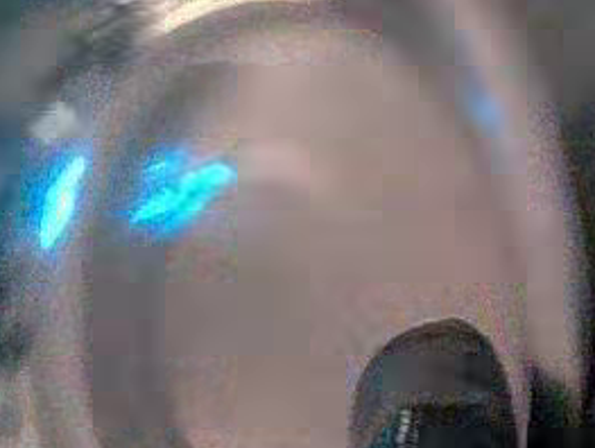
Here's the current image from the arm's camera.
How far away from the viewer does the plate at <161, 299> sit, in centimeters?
Around 17.0 cm.
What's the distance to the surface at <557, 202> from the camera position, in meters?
Around 0.076 m.
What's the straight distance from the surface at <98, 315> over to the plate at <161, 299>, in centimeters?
Around 1.3 cm.
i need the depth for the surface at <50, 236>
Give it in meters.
Around 0.178 m.
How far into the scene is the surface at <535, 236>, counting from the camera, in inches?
Around 3.0 in.
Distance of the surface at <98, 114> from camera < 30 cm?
Yes.
